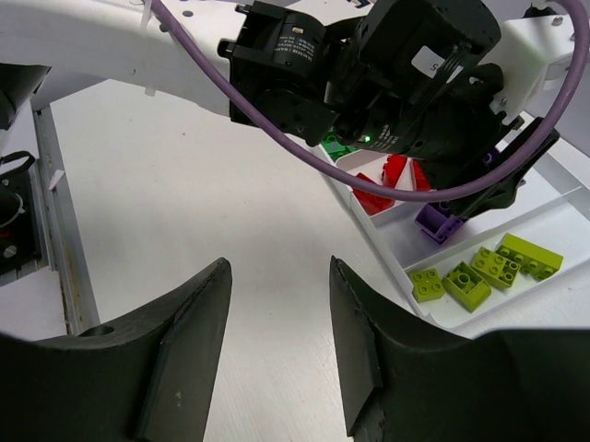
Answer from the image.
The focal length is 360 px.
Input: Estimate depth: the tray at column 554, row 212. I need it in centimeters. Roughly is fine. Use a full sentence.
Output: The distance between the lens and the tray at column 554, row 212 is 47 cm.
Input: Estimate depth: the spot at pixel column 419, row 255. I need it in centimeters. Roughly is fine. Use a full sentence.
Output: The distance between the lens and the spot at pixel column 419, row 255 is 46 cm.
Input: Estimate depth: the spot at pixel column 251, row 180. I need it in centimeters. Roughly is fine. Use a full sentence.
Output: The distance between the lens and the spot at pixel column 251, row 180 is 56 cm.
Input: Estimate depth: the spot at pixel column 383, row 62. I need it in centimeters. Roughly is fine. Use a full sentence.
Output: The distance between the lens and the spot at pixel column 383, row 62 is 22 cm.
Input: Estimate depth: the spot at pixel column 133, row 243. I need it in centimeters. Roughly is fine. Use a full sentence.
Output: The distance between the lens and the spot at pixel column 133, row 243 is 52 cm.
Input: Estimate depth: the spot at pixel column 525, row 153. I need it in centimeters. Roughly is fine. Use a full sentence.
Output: The distance between the lens and the spot at pixel column 525, row 153 is 24 cm.
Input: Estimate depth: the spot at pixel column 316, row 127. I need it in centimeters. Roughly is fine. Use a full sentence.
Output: In camera coordinates, the spot at pixel column 316, row 127 has a depth of 25 cm.
